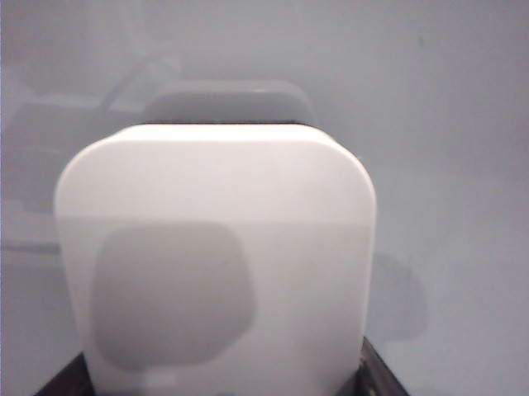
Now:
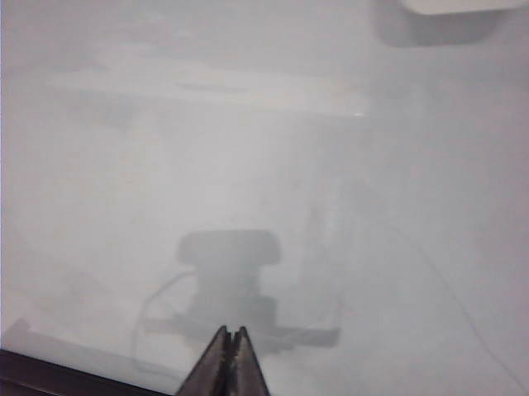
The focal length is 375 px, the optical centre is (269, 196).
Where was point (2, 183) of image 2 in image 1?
out of view
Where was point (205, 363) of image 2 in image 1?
on the gripper
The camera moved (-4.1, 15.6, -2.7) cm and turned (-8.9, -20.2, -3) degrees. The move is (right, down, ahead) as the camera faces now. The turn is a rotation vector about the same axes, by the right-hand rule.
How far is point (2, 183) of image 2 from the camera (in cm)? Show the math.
In image 1: out of view, so can't triangulate
Depth by eye: about 25.7 cm
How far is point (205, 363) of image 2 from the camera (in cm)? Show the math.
In image 1: it moves with the camera, so can't triangulate
Depth by eye: about 8.2 cm
